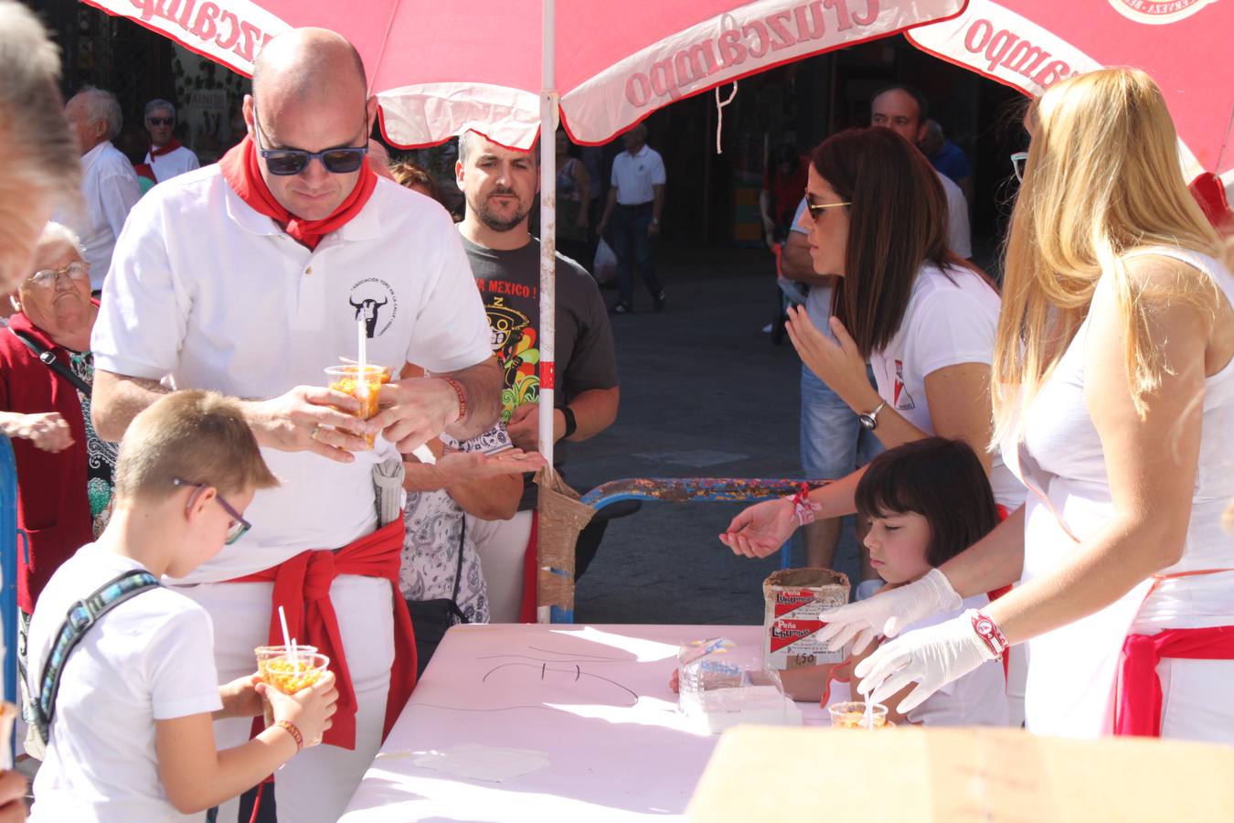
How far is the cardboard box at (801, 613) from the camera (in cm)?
303.5
